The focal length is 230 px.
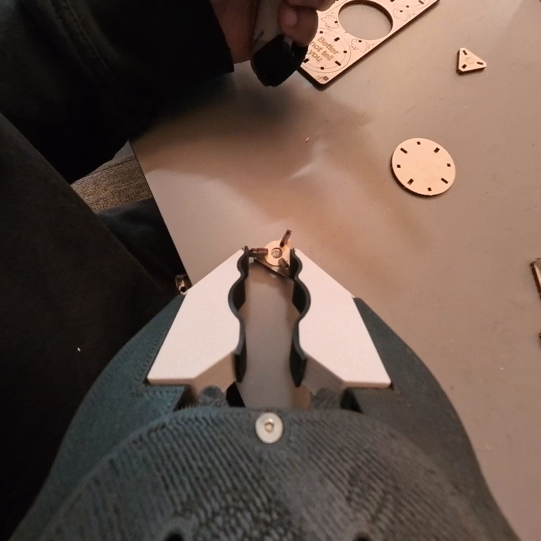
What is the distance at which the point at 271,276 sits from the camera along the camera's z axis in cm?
16.3

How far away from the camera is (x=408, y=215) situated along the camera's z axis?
17.9 centimetres

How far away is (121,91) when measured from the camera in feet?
0.52

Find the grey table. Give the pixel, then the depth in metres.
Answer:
[351,263], 0.168 metres

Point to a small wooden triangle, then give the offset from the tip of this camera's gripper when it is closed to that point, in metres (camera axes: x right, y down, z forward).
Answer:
(470, 61), offset (0.188, -0.183, 0.061)

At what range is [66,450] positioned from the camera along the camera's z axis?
4.9 cm

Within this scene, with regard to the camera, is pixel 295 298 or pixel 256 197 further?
pixel 256 197

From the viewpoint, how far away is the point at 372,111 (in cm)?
19.9

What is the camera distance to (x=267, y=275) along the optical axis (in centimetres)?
16.2

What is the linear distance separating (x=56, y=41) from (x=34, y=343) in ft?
0.59

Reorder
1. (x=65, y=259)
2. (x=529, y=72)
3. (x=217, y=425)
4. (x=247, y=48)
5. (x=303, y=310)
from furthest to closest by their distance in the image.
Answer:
(x=529, y=72), (x=247, y=48), (x=65, y=259), (x=303, y=310), (x=217, y=425)

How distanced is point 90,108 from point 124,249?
103 millimetres

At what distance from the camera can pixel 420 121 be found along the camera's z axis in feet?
0.66

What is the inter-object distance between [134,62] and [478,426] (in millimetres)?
331

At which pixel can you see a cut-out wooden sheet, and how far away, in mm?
[366, 32], 218 mm

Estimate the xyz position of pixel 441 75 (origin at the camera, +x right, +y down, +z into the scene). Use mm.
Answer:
(160, -183, 212)

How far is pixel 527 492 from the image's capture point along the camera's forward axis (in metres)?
0.14

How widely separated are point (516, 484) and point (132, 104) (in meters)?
0.36

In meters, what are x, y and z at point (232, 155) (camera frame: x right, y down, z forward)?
(-0.031, -0.092, 0.182)

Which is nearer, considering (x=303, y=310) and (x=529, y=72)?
(x=303, y=310)
